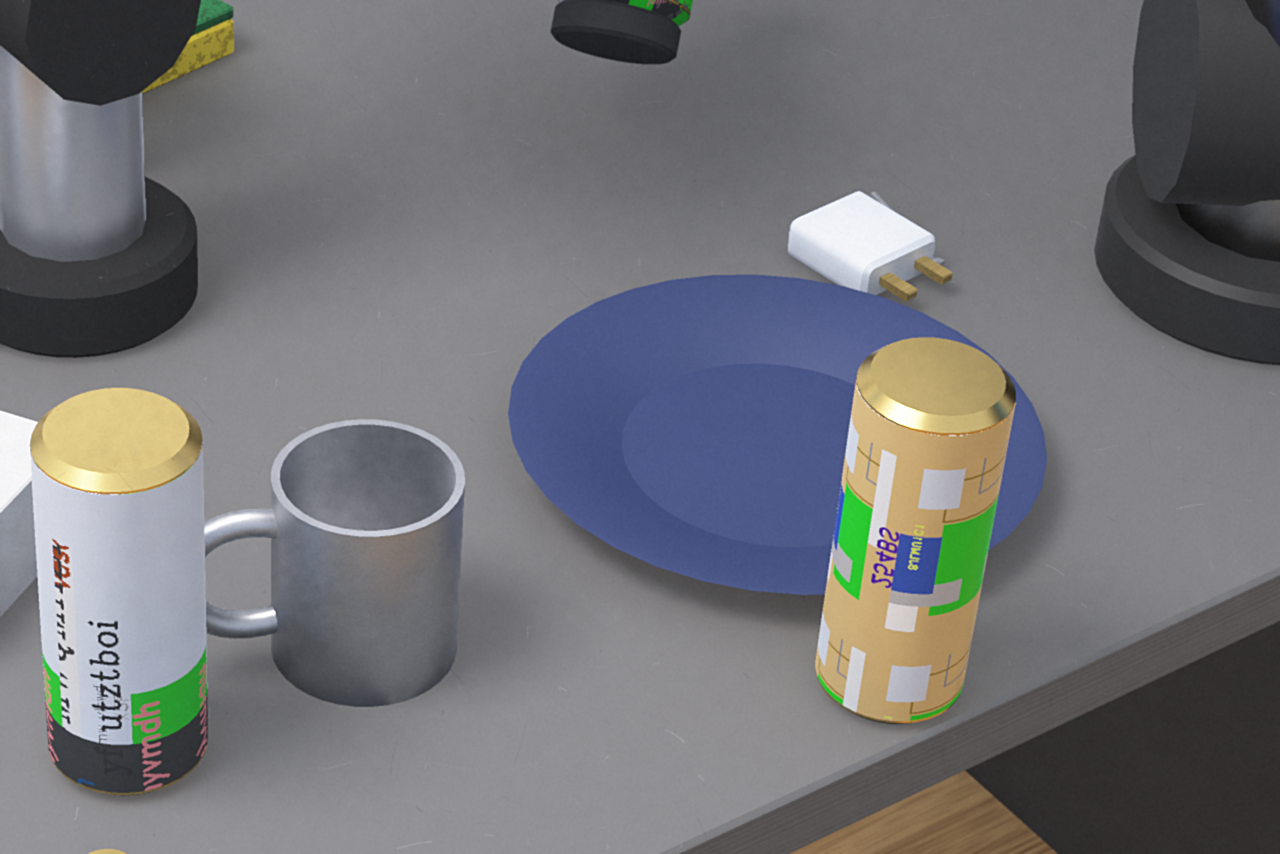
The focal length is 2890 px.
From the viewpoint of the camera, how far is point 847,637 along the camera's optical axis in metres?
1.00

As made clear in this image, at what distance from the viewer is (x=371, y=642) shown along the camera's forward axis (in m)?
0.99

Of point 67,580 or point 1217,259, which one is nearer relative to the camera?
point 67,580

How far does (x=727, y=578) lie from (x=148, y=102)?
1.406 ft

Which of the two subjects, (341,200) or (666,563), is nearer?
(666,563)

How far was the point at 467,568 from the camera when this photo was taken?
1.07 metres

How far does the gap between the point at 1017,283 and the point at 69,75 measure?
1.379ft

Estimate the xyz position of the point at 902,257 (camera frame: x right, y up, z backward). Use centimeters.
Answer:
(11.2, 7.2, -123.5)

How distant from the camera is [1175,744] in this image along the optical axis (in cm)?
192.6

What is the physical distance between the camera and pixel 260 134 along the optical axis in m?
1.31

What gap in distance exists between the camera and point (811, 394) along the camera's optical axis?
1.17 meters

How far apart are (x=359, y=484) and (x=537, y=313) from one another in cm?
20.4

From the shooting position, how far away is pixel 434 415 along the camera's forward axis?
1.15 metres

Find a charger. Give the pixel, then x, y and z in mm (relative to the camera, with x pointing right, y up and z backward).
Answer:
(865, 247), at (96, 76, -1233)

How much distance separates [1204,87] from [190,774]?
0.49 metres

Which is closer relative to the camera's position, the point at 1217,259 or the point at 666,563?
the point at 666,563

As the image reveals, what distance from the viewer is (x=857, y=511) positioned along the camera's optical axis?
0.97m

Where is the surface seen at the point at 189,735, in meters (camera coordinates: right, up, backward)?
(-0.149, -0.102, -0.955)
